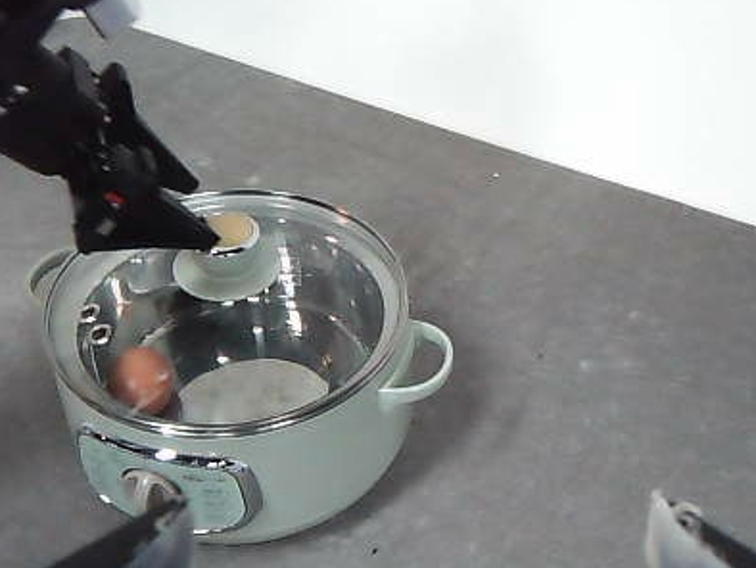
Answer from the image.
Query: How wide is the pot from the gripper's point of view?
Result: The pot is roughly 228 millimeters across.
